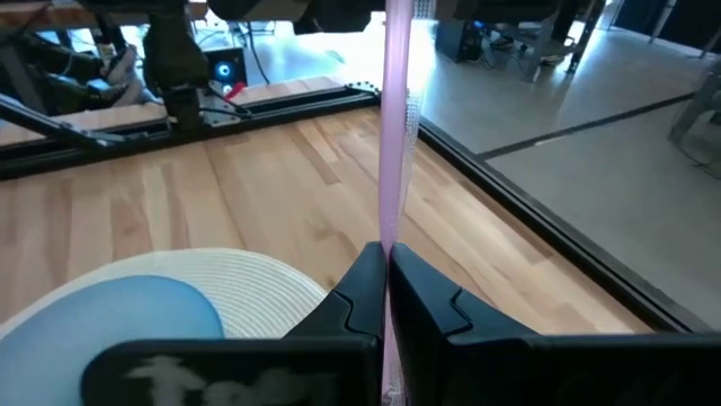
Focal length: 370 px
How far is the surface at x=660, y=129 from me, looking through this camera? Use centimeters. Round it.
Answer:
259 centimeters
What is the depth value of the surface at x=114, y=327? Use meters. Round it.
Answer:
0.32 meters
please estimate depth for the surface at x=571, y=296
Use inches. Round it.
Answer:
16 inches
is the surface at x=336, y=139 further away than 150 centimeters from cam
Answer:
nope
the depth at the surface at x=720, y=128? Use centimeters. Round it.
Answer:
249 centimeters
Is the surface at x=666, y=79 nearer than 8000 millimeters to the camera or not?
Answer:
yep
